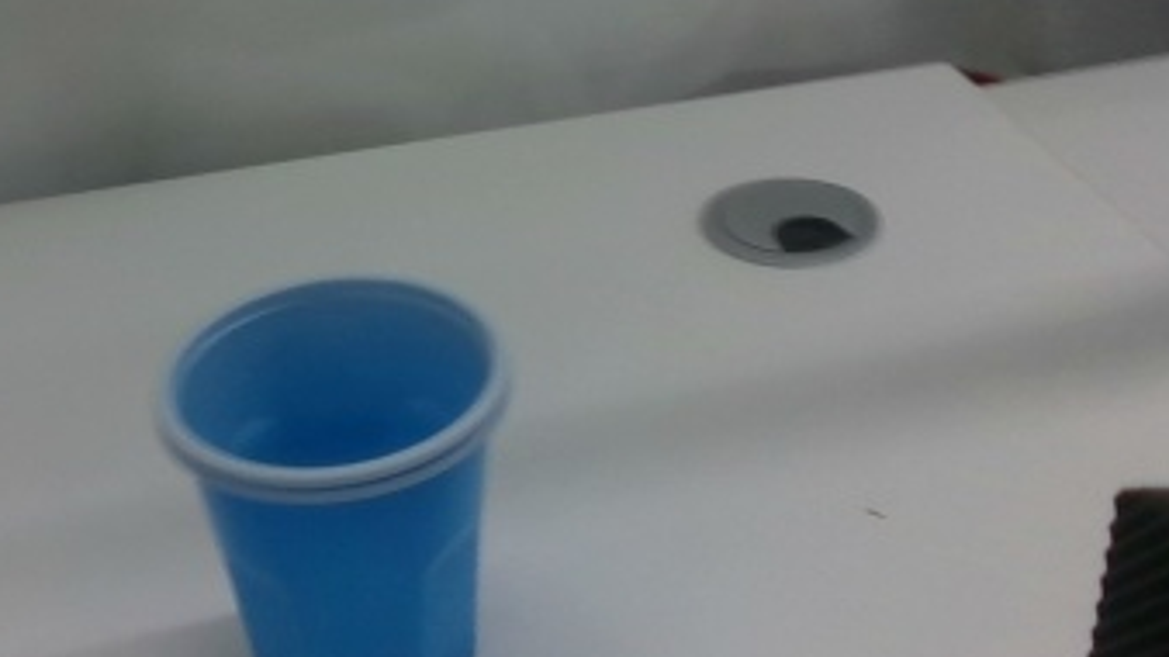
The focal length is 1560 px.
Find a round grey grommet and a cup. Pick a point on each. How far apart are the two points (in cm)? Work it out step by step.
Round grey grommet: pixel (779, 219), depth: about 52.0 cm
Cup: pixel (333, 406), depth: about 36.2 cm
Difference in the image plane: about 15.0 cm
Depth difference = 52.0 - 36.2 = 15.8 cm
Total distance = sqrt(difference in the image plane^2 + depth difference^2) = sqrt(15.0^2 + 15.8^2) = 21.8 cm
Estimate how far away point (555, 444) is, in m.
0.420
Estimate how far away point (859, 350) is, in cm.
44.7
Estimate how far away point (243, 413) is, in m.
0.350
